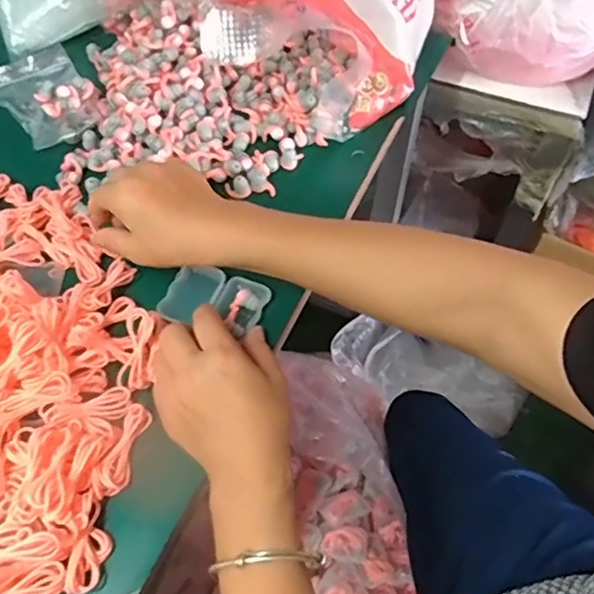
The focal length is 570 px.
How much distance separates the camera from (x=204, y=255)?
40.3 centimetres

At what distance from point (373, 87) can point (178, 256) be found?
26.5 centimetres

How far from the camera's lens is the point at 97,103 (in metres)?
0.560

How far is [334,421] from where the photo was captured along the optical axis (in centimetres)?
59.1

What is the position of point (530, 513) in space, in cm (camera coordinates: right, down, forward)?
(22.3, 20.7, 54.5)

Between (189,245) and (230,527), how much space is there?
18.7 centimetres

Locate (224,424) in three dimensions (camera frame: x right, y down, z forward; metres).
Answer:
(-0.045, 0.079, 0.356)

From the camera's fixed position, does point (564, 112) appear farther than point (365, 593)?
Yes

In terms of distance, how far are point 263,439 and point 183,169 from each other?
8.17 inches

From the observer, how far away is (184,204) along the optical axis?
401 millimetres

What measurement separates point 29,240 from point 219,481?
26.6 centimetres

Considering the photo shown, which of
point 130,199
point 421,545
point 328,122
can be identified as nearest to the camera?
point 130,199

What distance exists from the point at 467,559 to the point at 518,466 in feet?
0.406

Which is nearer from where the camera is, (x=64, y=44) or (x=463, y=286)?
(x=463, y=286)

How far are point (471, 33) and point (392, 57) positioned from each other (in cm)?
19.4

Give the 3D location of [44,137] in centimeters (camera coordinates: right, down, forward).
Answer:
(-23.3, -14.8, 52.9)

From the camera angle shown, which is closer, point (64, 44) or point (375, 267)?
point (375, 267)

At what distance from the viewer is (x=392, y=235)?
377mm

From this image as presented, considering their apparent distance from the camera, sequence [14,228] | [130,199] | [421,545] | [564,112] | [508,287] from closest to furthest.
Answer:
[508,287] < [130,199] < [14,228] < [421,545] < [564,112]

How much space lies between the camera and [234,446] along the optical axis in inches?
13.78

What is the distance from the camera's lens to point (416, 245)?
14.62 inches

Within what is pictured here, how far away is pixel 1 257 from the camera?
44.9 cm

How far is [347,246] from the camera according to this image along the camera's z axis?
1.241 feet
